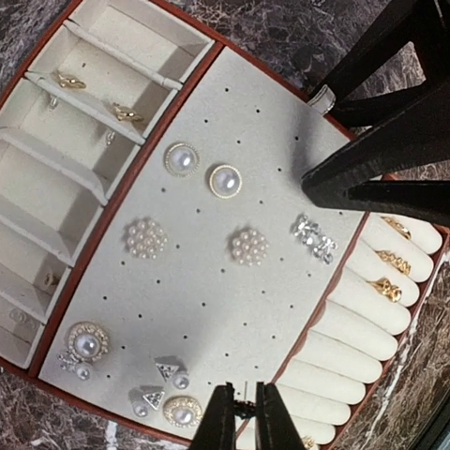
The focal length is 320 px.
The round stud at (224, 178) lies at roughly 0.112 meters from the camera.
The span of the round stud at (224, 178) from edge to edge is 0.011 meters.
